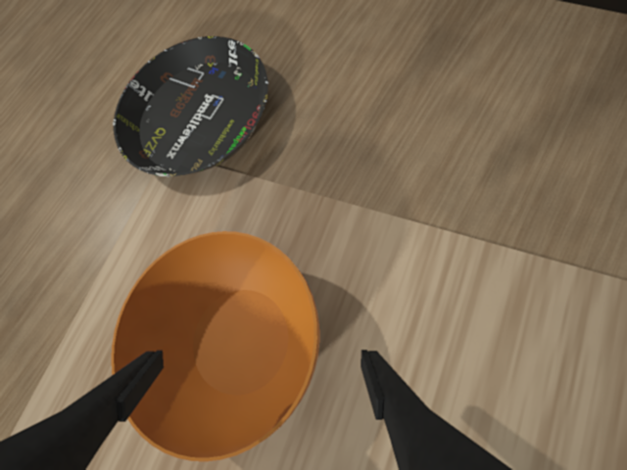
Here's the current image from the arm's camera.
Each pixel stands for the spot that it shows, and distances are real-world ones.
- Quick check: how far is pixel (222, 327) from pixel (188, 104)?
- Roughly 6 inches
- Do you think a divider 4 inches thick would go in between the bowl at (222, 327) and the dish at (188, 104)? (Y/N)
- N
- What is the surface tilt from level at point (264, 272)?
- Roughly 44°
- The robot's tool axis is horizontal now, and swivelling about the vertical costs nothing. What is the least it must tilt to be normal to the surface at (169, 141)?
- Roughly 90°
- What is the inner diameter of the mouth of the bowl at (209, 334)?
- Roughly 4 inches
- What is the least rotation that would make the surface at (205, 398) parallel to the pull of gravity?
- Roughly 54°
